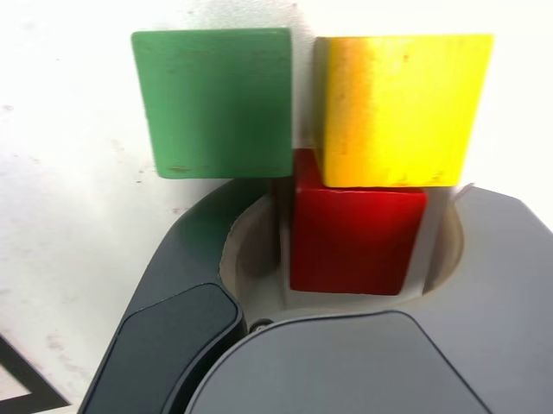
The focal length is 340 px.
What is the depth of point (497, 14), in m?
0.111
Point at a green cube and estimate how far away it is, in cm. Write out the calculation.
Position in the image: (216, 86)
Edges: (211, 30), (213, 176)
Size in pixels = sqrt((213 - 211)^2 + (176 - 30)^2) = 146 px
Real size ≈ 3.8 cm
Distance from the camera = focal length * real size / size in pixels = 340 * 3.8 / 146 = 8.8 cm
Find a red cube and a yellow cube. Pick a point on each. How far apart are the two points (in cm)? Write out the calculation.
Red cube: at (354, 235), depth ≈ 11.0 cm
Yellow cube: at (396, 97), depth ≈ 9.0 cm
Gap in the image plane ≈ 3.9 cm
Depth gap = 11.0 - 9.0 = 2.0 cm
Straight-line distance = sqrt(gap in the image plane^2 + depth gap^2) = sqrt(3.9^2 + 2.0^2) = 4.4 cm
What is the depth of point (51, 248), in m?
0.157
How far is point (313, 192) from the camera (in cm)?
10.4
